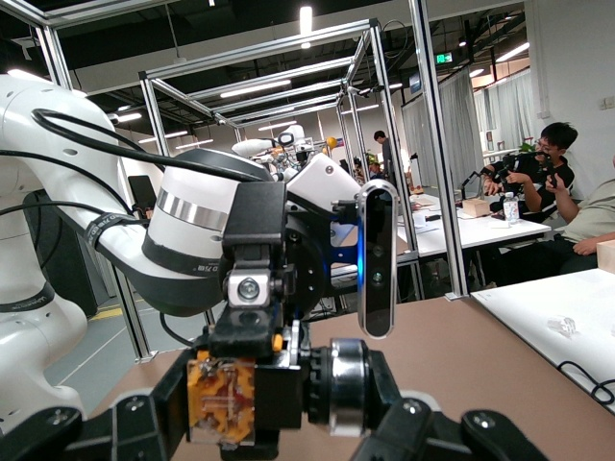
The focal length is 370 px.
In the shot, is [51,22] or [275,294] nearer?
[275,294]

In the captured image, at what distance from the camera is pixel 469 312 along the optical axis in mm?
1129

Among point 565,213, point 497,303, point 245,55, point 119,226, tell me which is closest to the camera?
point 119,226

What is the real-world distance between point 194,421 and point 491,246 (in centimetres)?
217.0

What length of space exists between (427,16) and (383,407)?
50.33 inches

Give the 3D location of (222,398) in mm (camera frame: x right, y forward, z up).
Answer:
(-30, 129, -58)

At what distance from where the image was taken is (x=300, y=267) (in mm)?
253

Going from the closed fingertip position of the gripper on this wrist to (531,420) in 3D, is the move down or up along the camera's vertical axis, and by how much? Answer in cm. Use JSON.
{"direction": "down", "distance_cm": 28.7}

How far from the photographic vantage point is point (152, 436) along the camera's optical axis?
0.094 meters

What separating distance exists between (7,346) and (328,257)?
0.628 metres

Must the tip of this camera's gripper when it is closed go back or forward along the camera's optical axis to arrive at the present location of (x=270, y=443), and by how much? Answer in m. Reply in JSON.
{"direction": "back", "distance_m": 0.030}

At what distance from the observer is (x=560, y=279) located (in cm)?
121.8

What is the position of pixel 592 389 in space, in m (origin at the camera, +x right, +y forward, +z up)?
(0.555, 0.724, -0.310)

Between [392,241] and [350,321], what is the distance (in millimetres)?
1070

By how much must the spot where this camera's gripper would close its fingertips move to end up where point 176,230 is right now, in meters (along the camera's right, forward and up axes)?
(-0.105, 0.157, 0.061)

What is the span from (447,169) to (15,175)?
1.119 m

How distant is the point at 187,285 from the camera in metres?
0.336

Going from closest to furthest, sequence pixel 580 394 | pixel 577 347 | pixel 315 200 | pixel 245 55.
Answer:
pixel 315 200, pixel 580 394, pixel 577 347, pixel 245 55

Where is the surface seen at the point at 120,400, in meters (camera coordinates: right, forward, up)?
(-0.059, 0.115, -0.053)

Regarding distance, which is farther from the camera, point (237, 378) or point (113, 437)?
point (237, 378)

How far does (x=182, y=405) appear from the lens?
0.131 meters

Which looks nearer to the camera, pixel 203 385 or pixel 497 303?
pixel 203 385

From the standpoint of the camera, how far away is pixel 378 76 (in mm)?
1795

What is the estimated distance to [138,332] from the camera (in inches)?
50.33

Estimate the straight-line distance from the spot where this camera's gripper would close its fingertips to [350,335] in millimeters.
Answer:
1031

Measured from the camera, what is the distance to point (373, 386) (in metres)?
0.130

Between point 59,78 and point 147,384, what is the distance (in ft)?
3.352
